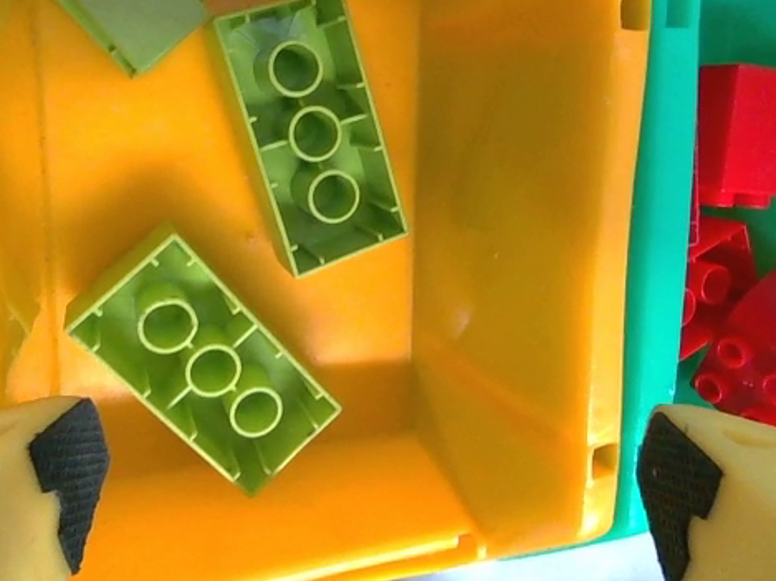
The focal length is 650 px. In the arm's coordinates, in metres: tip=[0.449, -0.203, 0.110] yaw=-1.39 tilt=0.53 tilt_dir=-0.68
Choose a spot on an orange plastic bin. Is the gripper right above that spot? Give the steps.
Orange plastic bin: at (508, 124)
Going straight down, the gripper lands at: (252, 306)
Offset right in the image ≈ 0.053 m
Offset up in the image ≈ 0.043 m
Image right, in the arm's axes = (cos(yaw), sin(yaw)) = (cos(-1.39), sin(-1.39)) = (0.180, -0.984)
Image up, in the arm's axes = (-sin(yaw), cos(yaw)) = (0.984, 0.180)
Move = offset right × image right + offset up × image up = 0.053 × (0.180, -0.984) + 0.043 × (0.984, 0.180) = (0.052, -0.044) m
New position = tip + move = (0.449, -0.203) + (0.052, -0.044) = (0.501, -0.247) m
Length of the move = √(0.052² + (-0.044)²) = 0.068 m
Lined up (within 0.02 m)? 0.068 ≥ 0.02, so no
